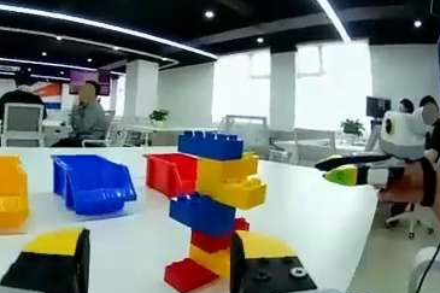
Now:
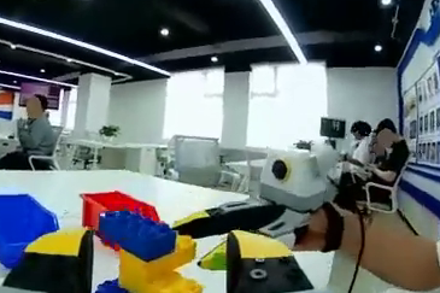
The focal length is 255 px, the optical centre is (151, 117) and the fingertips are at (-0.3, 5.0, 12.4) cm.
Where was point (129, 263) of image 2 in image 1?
[206, 168]
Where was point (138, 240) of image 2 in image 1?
[215, 143]
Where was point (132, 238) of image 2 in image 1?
[209, 143]
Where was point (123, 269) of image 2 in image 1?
[200, 177]
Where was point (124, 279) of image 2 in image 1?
[201, 186]
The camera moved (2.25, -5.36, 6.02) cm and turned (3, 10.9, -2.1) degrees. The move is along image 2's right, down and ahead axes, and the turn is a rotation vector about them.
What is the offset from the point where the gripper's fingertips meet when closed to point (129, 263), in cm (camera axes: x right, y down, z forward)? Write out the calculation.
In image 1: (206, 168)
Lens distortion: too large to triangulate
Depth by eye ≈ 17.5 cm
Right of the camera ≈ -1.7 cm
Down from the camera ≈ 11.4 cm
From the fingertips = (right, down, depth) - fingertips = (-1.7, 11.4, 17.5) - (-0.3, 5.0, 12.4) = (-1.4, 6.4, 5.1) cm
If I closed now, would that point be between the fingertips? no
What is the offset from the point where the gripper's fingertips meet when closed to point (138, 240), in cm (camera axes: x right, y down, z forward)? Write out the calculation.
In image 1: (215, 143)
Lens distortion: too large to triangulate
Depth by eye ≈ 17.5 cm
Right of the camera ≈ -1.0 cm
Down from the camera ≈ 9.2 cm
From the fingertips = (right, down, depth) - fingertips = (-1.0, 9.2, 17.5) - (-0.3, 5.0, 12.4) = (-0.7, 4.2, 5.1) cm
If I closed now, would that point be between the fingertips? no
